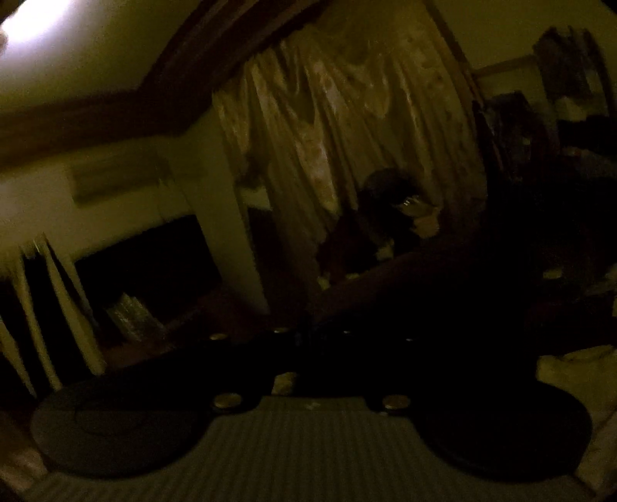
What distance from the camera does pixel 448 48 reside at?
1122mm

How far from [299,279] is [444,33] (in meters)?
1.973

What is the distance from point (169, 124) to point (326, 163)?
1667 millimetres

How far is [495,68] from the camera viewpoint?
1.092 metres

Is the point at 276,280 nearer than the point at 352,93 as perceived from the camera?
No

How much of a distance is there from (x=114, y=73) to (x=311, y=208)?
1798mm

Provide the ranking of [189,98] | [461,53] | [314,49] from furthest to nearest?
1. [189,98]
2. [314,49]
3. [461,53]

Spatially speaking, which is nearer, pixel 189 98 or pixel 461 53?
pixel 461 53

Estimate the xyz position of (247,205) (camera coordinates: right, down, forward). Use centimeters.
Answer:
(-53.5, -37.4, 233.6)

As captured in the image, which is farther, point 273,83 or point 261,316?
point 261,316

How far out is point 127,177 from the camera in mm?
1977

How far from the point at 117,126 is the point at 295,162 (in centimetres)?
158.3

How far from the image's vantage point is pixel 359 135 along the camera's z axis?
5.207 feet

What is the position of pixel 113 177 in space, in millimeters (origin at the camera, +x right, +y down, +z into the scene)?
(-1622, -596, 1883)

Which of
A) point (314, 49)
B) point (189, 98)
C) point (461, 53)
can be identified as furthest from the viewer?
point (189, 98)

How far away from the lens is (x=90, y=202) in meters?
1.711

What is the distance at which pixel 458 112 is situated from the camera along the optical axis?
4.013ft

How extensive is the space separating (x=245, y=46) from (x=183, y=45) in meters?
0.449

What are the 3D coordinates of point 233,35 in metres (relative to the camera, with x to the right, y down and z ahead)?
(-0.533, -1.464, 1.503)

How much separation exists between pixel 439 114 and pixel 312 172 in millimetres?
876

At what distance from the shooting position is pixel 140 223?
2014 mm

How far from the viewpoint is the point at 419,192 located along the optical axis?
1.469 m

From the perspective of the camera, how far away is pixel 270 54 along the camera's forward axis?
5.556ft
